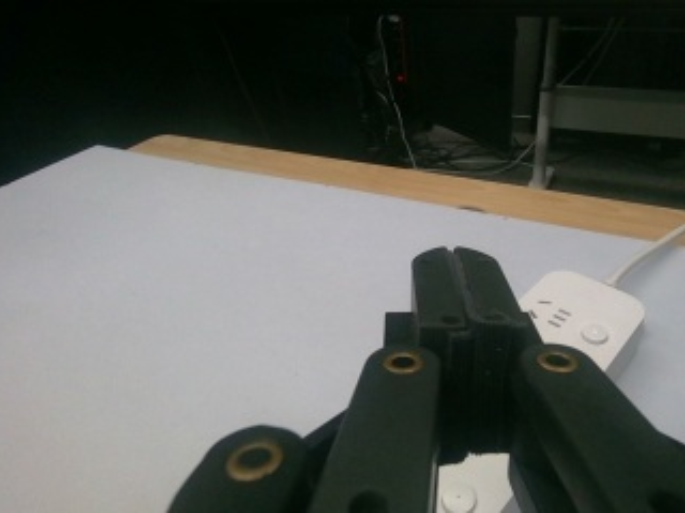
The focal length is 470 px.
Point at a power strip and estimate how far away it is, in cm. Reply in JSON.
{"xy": [587, 315], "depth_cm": 28.3}
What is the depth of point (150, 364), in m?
0.316
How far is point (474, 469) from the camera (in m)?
0.210
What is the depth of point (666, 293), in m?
0.338
